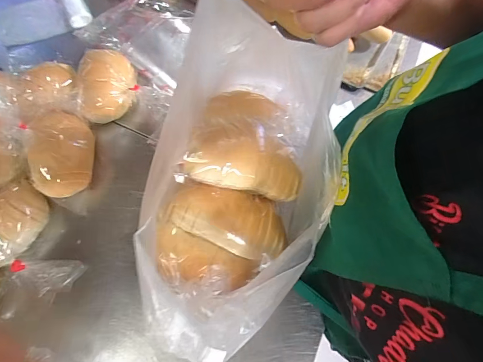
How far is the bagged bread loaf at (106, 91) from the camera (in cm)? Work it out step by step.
Edge pixels: (103, 49), (103, 124)
True size ≈ 12.4 cm
Size in pixels = 124 − 49 = 75 px
Focal length ≈ 310 px
Depth = focal length × true size ÷ size in pixels = 310 × 12.4 ÷ 75 = 51.3 cm
